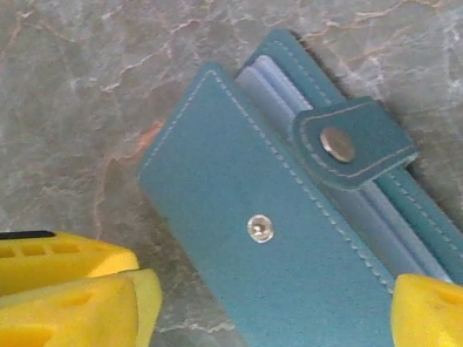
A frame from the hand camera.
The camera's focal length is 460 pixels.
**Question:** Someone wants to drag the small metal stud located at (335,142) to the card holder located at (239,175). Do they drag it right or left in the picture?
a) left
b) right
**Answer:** a) left

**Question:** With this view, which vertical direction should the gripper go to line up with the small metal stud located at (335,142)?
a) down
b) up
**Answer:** b) up

